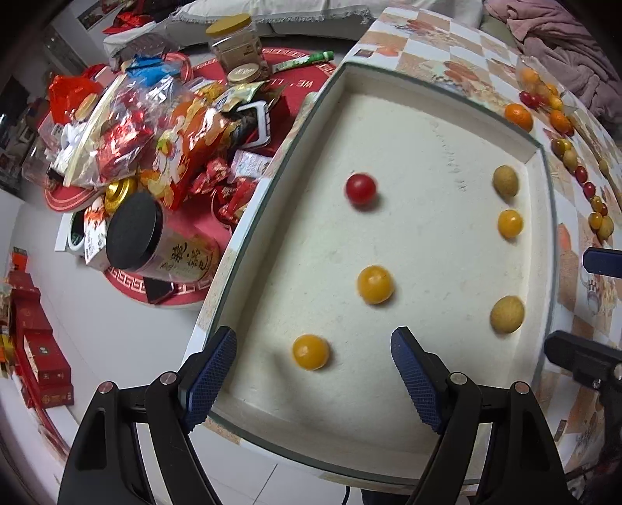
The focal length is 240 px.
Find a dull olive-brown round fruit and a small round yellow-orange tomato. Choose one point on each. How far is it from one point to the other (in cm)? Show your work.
Dull olive-brown round fruit: at (508, 311), depth ≈ 11.6 cm
Small round yellow-orange tomato: at (311, 351), depth ≈ 12.8 cm
Offset across the image ≈ 12.9 cm
Depth offset = 12.8 - 11.6 = 1.2 cm
Straight-line distance = √(offset across the image² + depth offset²) = √(12.9² + 1.2²) = 13.0 cm
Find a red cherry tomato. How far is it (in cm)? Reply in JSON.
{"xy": [359, 186], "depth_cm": 14.4}
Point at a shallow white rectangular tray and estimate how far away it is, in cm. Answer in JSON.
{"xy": [432, 149], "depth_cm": 16.5}
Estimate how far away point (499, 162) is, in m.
0.160
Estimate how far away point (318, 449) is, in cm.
11.4
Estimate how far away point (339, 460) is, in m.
0.106
